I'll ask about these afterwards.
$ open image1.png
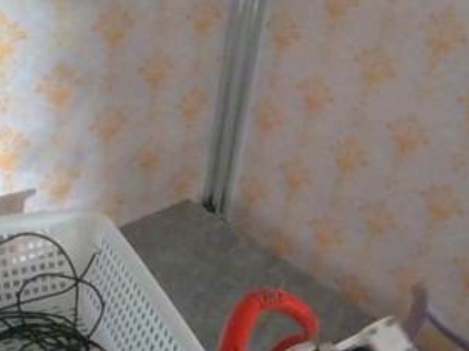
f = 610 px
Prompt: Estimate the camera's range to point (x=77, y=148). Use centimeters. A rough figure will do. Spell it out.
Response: seventy-five centimetres

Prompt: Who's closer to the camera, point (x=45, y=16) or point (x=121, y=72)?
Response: point (x=45, y=16)

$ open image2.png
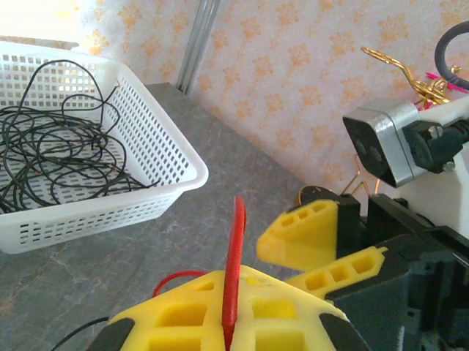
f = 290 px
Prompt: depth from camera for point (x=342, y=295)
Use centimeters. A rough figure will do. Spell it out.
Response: twelve centimetres

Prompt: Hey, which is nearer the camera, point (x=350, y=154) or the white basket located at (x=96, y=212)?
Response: the white basket located at (x=96, y=212)

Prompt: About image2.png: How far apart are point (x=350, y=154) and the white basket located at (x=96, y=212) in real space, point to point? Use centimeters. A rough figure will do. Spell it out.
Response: fifty-six centimetres

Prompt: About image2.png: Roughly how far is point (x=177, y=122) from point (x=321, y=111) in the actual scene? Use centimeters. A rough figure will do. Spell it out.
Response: thirty-three centimetres

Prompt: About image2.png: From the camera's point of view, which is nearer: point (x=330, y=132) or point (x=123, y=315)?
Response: point (x=123, y=315)

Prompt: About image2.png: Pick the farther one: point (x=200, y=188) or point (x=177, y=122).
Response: point (x=177, y=122)

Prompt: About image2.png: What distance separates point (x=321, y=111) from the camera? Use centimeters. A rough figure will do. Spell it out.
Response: sixty-six centimetres

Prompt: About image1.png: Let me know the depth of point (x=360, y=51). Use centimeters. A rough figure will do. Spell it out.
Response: seventy-six centimetres

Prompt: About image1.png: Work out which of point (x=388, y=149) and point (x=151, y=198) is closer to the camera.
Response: point (x=388, y=149)

